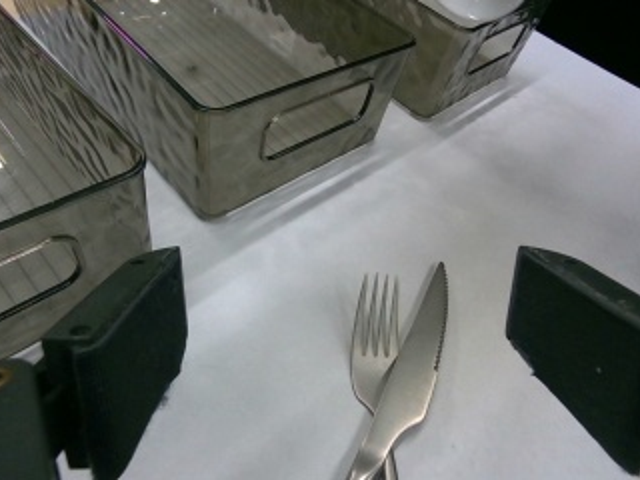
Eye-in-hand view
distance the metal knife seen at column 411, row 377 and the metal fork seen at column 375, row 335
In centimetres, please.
2.8
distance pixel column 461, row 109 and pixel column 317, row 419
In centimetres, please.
28.8
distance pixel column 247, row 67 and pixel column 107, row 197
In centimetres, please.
22.1
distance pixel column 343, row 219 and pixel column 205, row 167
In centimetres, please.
9.2
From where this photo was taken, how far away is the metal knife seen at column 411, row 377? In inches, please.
8.1
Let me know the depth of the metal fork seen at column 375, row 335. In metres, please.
0.222
